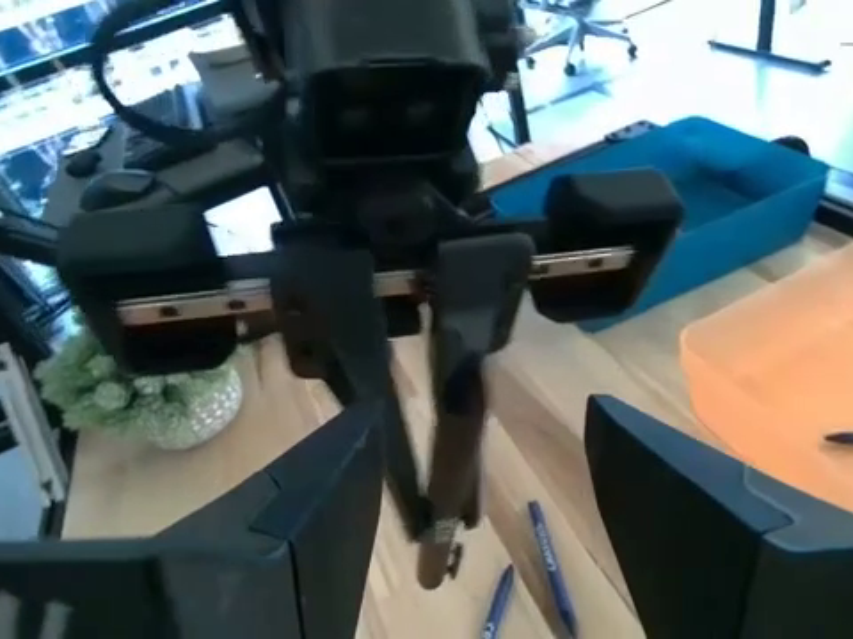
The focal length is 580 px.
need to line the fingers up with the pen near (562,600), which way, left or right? right
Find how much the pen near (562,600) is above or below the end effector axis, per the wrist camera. down 214 mm
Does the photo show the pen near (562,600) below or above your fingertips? below
